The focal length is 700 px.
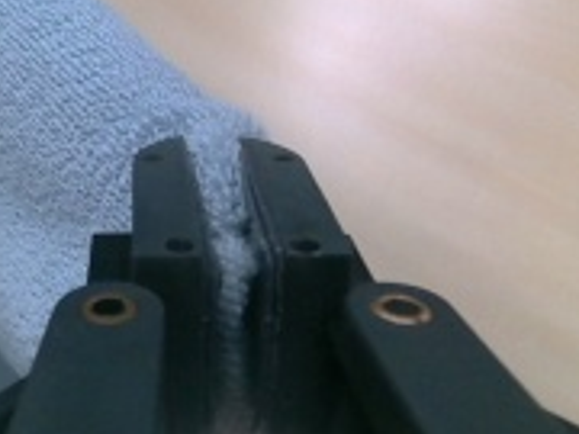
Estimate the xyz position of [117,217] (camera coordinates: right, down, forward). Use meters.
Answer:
(-0.031, 0.000, 0.121)

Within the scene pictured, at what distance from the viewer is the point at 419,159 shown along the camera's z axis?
337mm

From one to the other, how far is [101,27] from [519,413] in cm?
11.0

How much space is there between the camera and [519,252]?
0.305 meters

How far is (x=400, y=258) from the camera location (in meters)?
0.300

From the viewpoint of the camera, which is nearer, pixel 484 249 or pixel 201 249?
pixel 201 249

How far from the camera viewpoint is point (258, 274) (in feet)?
0.284

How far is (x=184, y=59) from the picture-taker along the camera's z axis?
38.4 cm

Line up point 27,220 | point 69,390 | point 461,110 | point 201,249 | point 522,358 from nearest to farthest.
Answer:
point 69,390, point 201,249, point 27,220, point 522,358, point 461,110

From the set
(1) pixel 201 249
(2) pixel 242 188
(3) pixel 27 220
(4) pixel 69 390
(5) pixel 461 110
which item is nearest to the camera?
(4) pixel 69 390

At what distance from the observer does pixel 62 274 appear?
125mm

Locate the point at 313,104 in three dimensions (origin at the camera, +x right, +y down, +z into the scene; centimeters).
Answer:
(1.1, -5.7, 36.1)

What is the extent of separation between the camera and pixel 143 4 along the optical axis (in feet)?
1.374

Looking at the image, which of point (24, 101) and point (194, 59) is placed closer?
point (24, 101)

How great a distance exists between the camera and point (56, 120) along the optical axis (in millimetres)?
126

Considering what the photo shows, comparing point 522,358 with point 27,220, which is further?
point 522,358

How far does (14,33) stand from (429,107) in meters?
0.255

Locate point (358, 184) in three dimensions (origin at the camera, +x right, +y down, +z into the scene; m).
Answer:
(0.029, -0.015, 0.326)

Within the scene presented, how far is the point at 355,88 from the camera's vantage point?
1.212 ft

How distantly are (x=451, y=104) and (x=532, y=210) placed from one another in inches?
2.83

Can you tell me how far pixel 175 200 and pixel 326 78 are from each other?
0.974ft

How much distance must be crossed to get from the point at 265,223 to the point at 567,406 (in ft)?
0.689

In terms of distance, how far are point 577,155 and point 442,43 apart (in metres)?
0.097
